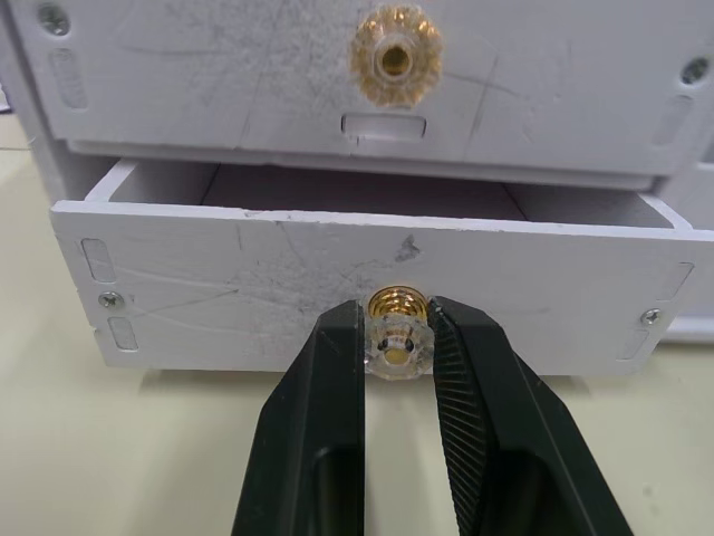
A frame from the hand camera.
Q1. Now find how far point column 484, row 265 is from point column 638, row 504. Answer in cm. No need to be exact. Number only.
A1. 8

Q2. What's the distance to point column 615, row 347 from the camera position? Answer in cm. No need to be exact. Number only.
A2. 12

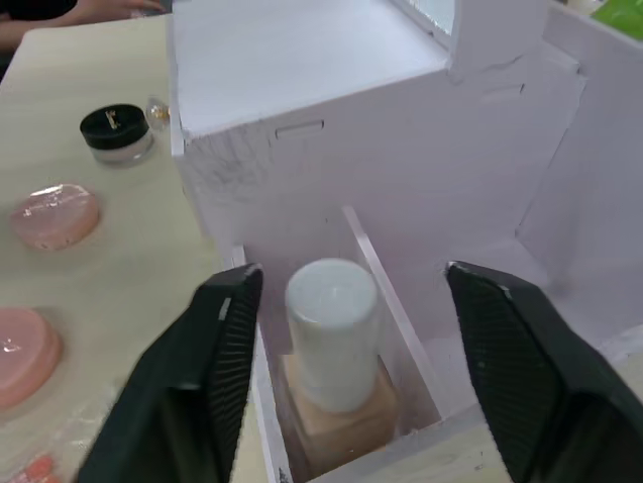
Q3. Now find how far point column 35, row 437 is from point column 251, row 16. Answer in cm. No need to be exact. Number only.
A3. 26

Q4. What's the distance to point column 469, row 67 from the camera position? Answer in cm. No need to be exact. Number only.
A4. 16

